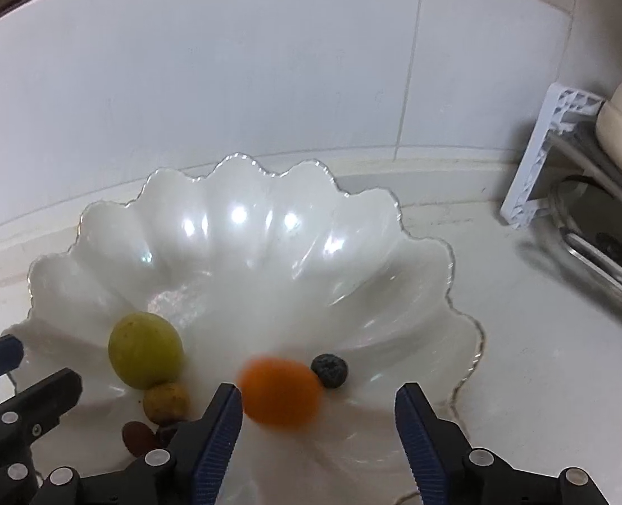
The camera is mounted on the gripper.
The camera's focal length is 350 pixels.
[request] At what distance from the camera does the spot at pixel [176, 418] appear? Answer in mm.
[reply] 166
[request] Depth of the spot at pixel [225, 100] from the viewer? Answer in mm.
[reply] 250
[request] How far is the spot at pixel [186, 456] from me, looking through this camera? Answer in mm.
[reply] 71
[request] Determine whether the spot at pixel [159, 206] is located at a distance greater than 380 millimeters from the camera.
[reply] no
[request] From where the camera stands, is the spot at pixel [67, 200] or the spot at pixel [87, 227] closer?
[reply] spot at pixel [87, 227]
